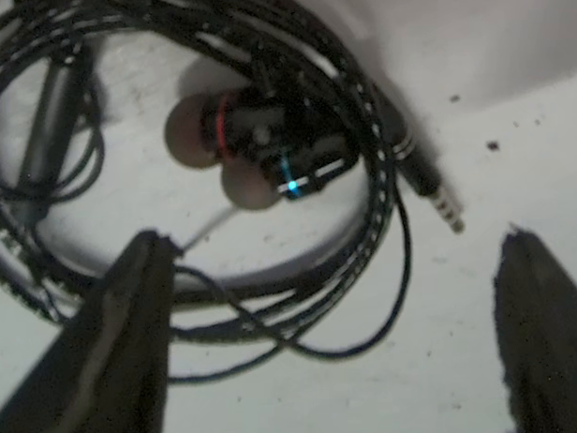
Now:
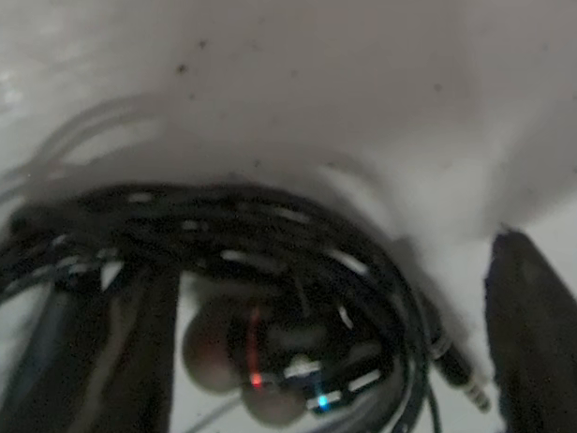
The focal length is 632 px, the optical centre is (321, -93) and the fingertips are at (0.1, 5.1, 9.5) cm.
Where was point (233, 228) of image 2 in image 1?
[208, 7]
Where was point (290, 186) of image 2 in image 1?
out of view
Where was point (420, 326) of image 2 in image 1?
[382, 125]
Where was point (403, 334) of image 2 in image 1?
[367, 131]
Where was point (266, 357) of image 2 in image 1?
[236, 127]
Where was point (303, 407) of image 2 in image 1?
[277, 192]
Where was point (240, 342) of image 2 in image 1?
[210, 117]
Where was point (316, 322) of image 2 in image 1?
[277, 104]
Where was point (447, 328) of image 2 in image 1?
[412, 136]
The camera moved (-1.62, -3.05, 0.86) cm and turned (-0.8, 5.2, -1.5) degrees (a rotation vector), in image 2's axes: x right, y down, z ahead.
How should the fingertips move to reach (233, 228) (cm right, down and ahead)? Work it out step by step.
Match in image 1: (208, 7)
Lens distortion: small
Corrected for the turn = (208, 7) rotated by (0.8, -5.2, 1.5) degrees = (145, -4)
Shift in y = -4 - 228 = -232 px
Pixels from centre = -4 - (-93) = 89 px
Depth = (focal length * move down - pixels from centre * move ahead) / shift = (632 * (-3.05) - 89 * 0.86) / (-232) = (-1927.6 - 76.54) / (-232) = -2004.14 / (-232) = 8.6 cm
Right of the camera ≈ -1.2 cm
Down from the camera ≈ 4.1 cm
From the fingertips = (right, down, depth) - fingertips = (-1.2, 4.1, 8.6) - (0.1, 5.1, 9.5) = (-1.3, -1.0, -0.9) cm
Would the fingertips close on that exact spot? maybe
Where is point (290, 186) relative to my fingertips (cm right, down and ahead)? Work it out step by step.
Match in image 1: out of view, so can't triangulate
Depth ≈ 9.3 cm
Right of the camera ≈ -0.5 cm
Down from the camera ≈ 3.8 cm
From the fingertips = (right, down, depth) - fingertips = (-0.5, 3.8, 9.3) - (0.1, 5.1, 9.5) = (-0.6, -1.3, -0.2) cm
Would the fingertips close on that exact spot? maybe
